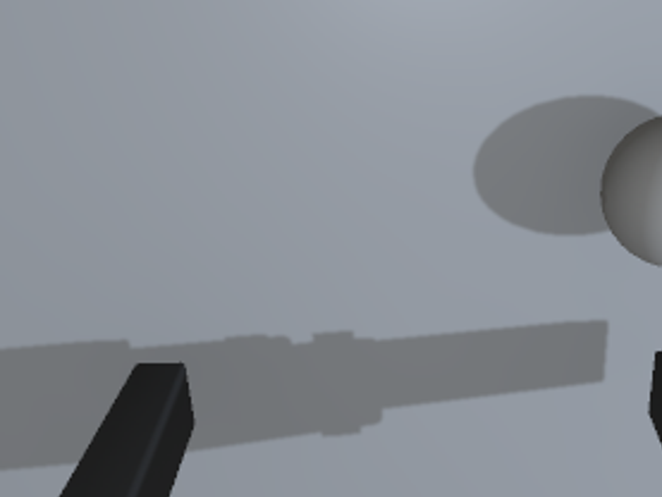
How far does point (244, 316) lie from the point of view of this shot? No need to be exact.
7 inches.
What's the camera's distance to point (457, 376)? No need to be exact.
7 inches.
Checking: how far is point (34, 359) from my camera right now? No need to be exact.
7 inches.
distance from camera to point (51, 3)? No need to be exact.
6 inches.
